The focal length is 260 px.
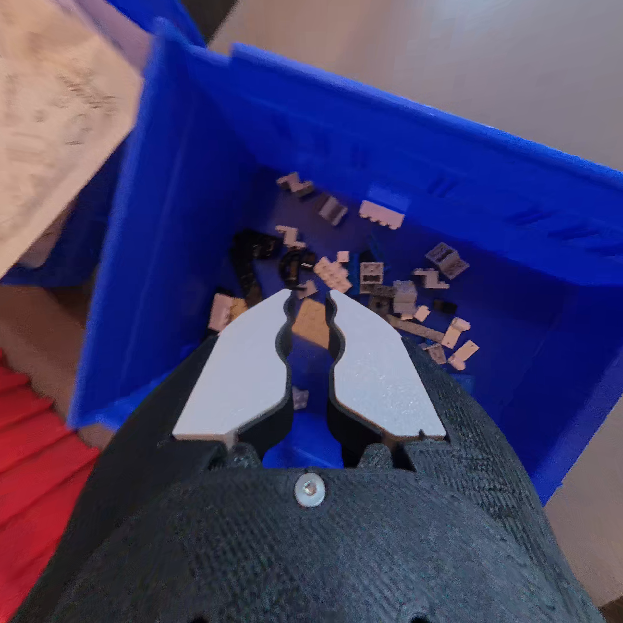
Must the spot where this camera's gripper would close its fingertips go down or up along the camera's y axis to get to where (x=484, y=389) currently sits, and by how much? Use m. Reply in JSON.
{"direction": "down", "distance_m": 0.072}

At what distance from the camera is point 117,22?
0.593 ft

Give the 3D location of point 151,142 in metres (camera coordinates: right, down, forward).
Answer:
(-0.077, -0.082, 0.126)

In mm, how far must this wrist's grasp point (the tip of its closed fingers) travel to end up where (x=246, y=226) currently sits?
112

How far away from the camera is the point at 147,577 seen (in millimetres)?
40

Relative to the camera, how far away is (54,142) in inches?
5.98

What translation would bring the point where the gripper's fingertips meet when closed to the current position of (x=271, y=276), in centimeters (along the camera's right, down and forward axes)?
(-3.3, -2.1, 7.9)

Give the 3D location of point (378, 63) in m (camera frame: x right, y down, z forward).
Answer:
(0.049, -0.180, 0.190)

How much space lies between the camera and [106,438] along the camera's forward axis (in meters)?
0.244

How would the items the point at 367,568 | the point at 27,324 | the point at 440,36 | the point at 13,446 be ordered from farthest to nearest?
1. the point at 27,324
2. the point at 13,446
3. the point at 440,36
4. the point at 367,568

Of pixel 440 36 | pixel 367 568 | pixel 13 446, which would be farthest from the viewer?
pixel 13 446

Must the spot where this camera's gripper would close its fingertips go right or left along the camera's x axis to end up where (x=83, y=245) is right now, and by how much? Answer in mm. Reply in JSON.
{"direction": "left", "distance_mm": 173}

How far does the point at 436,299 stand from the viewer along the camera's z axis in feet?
0.668

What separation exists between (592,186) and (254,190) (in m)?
0.199

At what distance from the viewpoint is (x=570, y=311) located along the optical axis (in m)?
0.189

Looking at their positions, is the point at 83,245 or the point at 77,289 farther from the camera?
the point at 77,289

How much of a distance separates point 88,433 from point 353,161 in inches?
12.69

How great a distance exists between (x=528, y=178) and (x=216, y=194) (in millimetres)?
176

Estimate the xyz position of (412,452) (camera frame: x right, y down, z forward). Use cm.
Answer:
(2.3, 3.2, 6.0)

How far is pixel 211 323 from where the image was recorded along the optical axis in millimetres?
229

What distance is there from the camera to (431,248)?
20.2 cm

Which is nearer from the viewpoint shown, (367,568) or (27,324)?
(367,568)

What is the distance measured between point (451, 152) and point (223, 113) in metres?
0.131

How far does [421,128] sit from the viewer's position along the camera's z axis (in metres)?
0.109

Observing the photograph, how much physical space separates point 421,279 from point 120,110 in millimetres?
227

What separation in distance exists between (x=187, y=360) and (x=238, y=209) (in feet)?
0.542

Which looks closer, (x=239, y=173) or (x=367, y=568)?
(x=367, y=568)
